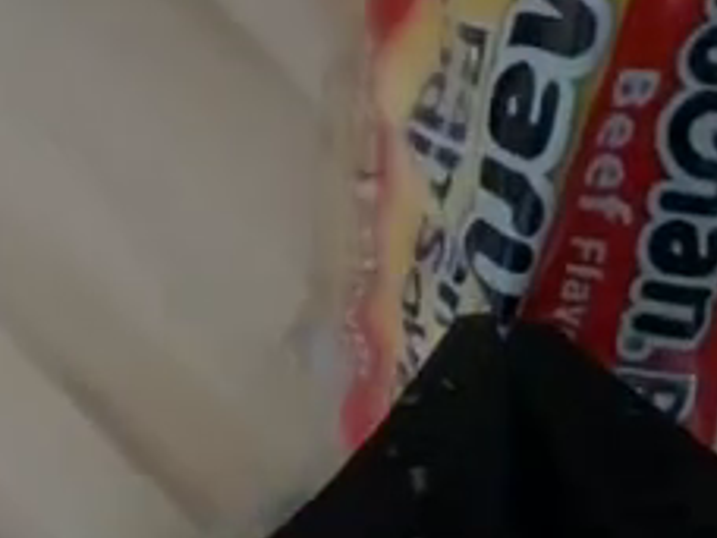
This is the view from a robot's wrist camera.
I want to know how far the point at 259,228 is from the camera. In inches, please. about 12.7in
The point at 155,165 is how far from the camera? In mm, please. about 327mm
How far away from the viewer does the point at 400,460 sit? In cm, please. about 7.3cm
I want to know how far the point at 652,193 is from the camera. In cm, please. about 10.7cm
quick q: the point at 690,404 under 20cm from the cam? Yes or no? yes
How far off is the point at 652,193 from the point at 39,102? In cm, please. about 26.8cm
